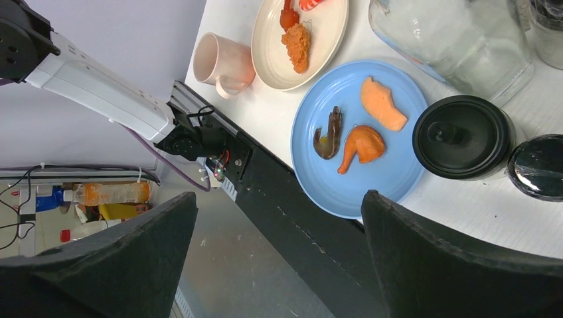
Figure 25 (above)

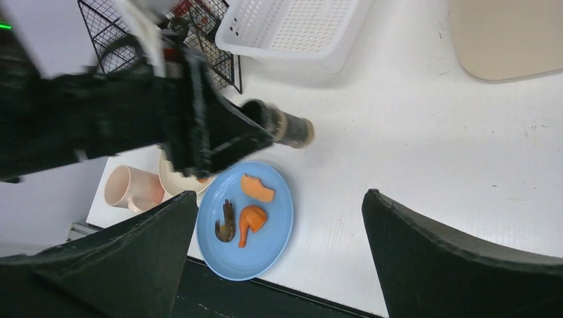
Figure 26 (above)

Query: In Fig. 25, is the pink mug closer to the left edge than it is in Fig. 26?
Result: No.
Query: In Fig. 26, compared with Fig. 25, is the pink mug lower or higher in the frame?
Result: Lower.
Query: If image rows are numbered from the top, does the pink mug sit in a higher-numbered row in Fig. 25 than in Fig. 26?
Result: No.
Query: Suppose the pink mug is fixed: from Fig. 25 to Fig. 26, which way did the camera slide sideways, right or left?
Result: Right.
